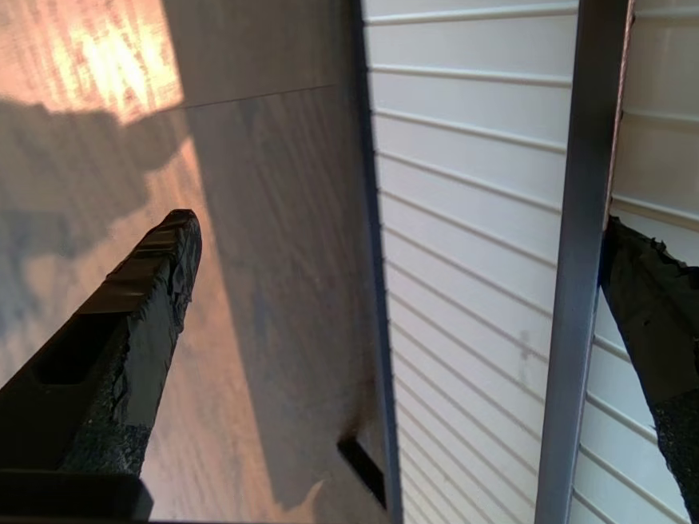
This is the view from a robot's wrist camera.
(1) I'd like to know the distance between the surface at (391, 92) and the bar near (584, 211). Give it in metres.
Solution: Approx. 0.127 m.
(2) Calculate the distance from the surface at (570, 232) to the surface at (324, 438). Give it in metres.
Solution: Approx. 0.391 m.
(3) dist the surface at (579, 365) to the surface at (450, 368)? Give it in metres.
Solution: Approx. 0.097 m.
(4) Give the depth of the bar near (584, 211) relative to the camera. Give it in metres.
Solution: Approx. 0.140 m.
